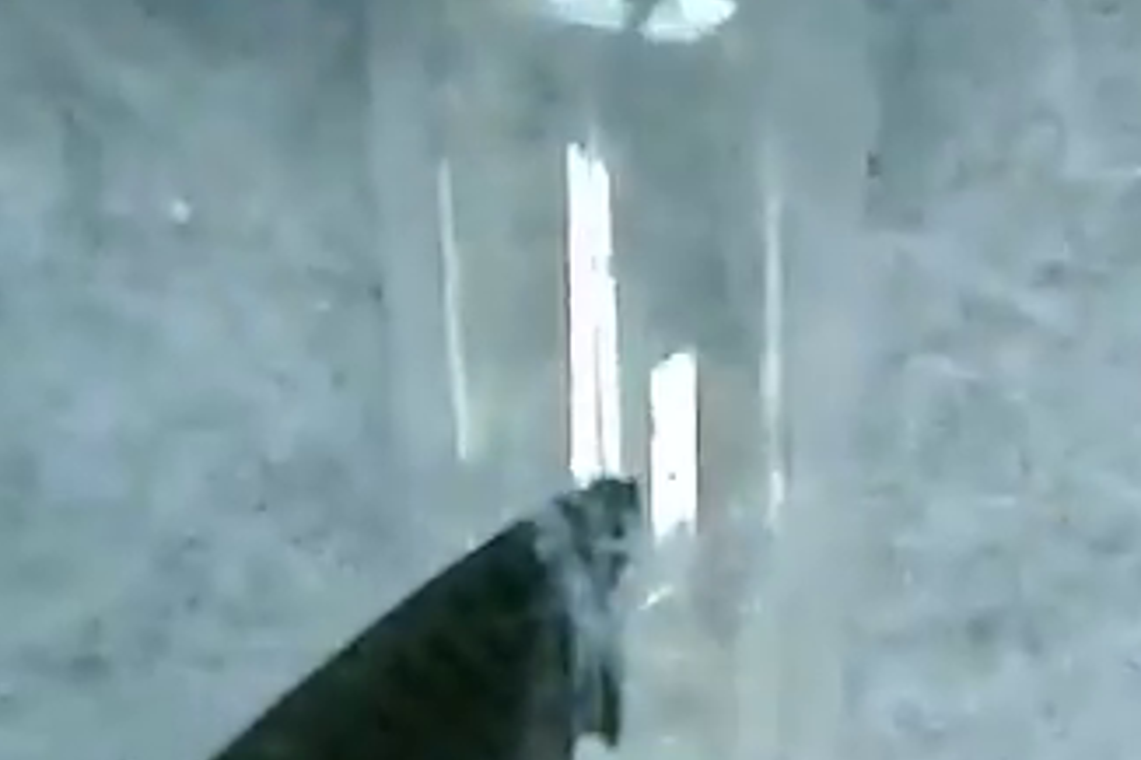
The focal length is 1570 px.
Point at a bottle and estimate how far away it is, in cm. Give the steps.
Location: (624, 110)
Opposite edges: (386, 276), (862, 276)
Apparent size = 862 - 386 = 476 px
Real size ≈ 4.9 cm
Distance from the camera = focal length * real size / apparent size = 1570 * 4.9 / 476 = 16.2 cm
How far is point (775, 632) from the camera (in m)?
0.18
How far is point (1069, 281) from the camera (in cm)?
16.2
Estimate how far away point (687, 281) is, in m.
0.16
